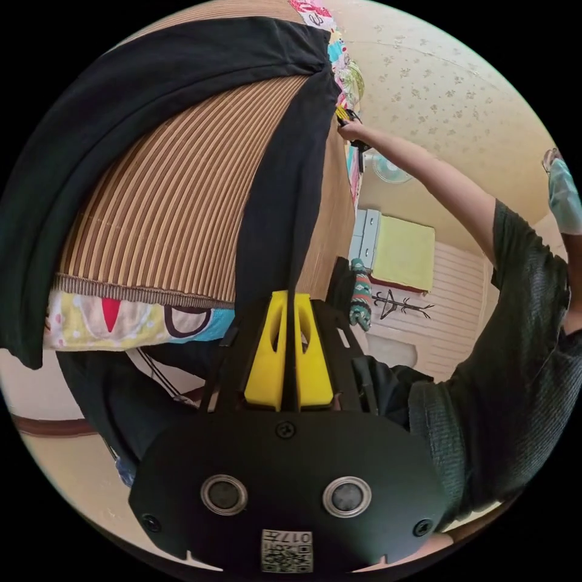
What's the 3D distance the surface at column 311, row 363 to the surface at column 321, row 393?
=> 1.5 cm
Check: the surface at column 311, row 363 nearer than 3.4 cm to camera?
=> no
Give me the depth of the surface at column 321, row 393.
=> 6.2 cm
